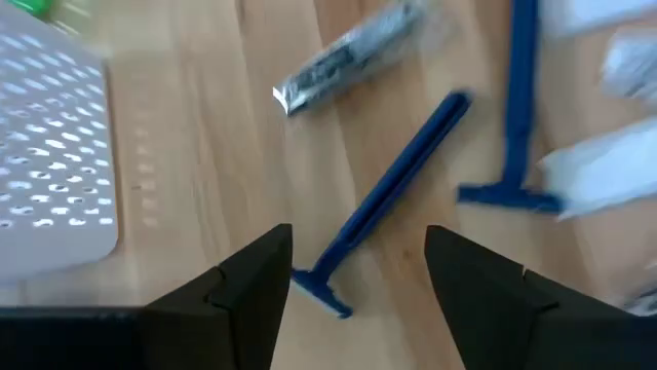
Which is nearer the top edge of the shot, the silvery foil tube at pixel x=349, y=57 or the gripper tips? the silvery foil tube at pixel x=349, y=57
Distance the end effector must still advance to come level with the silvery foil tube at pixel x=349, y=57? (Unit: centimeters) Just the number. 7.2
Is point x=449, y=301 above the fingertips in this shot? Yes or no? no
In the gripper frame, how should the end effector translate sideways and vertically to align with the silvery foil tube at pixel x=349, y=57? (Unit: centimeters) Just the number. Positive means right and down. -0.1, -6.0
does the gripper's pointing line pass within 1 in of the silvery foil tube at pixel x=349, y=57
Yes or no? no
